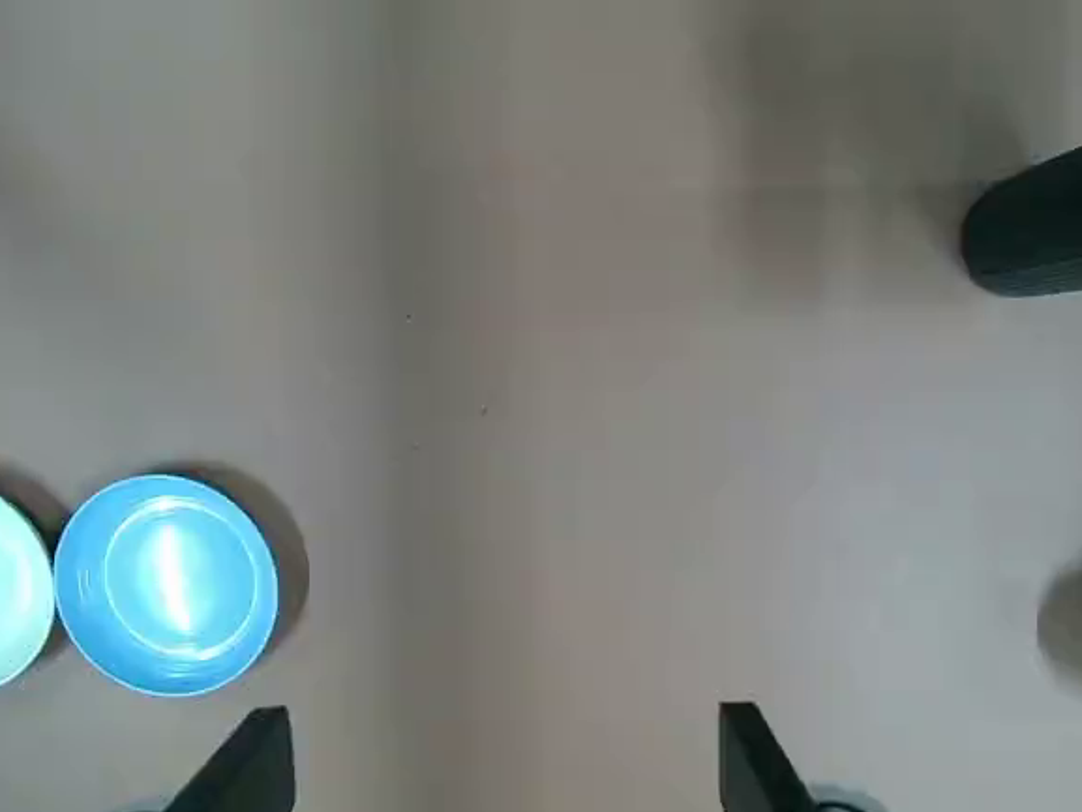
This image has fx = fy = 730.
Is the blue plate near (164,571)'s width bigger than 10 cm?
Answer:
Yes.
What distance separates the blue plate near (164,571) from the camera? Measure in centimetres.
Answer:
64.7 cm.
